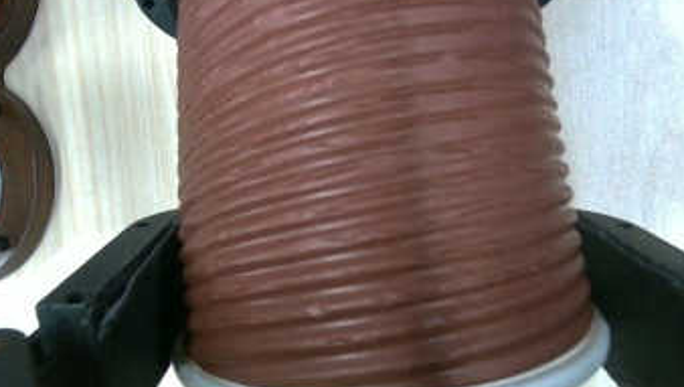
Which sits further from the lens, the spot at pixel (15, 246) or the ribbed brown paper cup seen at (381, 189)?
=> the spot at pixel (15, 246)
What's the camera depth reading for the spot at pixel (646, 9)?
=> 0.166 metres
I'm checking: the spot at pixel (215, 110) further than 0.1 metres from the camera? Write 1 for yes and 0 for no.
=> 0
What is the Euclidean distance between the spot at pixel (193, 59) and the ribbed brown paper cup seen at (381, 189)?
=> 0.041 metres
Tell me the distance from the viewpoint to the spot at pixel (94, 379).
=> 0.063 metres
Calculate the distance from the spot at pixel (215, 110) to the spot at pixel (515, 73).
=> 0.048 metres
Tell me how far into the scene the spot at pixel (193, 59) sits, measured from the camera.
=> 0.076 metres
